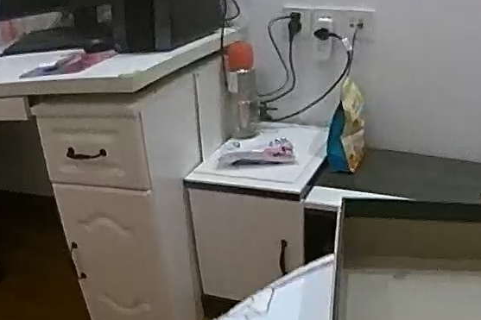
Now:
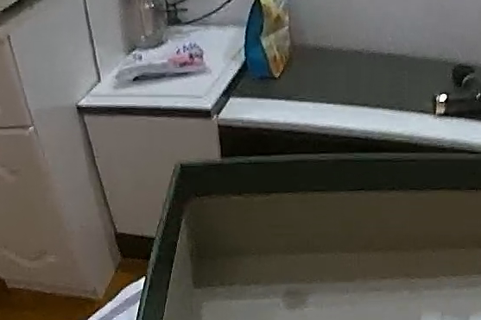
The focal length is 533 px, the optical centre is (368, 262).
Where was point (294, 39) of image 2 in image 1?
[368, 141]
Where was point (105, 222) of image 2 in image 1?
[195, 283]
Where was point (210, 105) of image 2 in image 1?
[298, 190]
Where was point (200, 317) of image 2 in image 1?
[347, 283]
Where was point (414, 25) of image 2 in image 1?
[467, 133]
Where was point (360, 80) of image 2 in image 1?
[422, 179]
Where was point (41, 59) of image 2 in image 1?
[161, 135]
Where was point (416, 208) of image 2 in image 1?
[467, 234]
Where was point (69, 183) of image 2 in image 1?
[171, 244]
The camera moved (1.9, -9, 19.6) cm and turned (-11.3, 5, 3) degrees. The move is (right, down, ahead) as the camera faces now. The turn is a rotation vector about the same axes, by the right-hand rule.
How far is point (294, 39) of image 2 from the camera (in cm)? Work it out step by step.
In image 1: (368, 141)
Lens distortion: too large to triangulate
Estimated depth ≈ 118.4 cm
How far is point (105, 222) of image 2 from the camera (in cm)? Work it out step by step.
In image 1: (195, 283)
Lens distortion: too large to triangulate
Estimated depth ≈ 111.4 cm
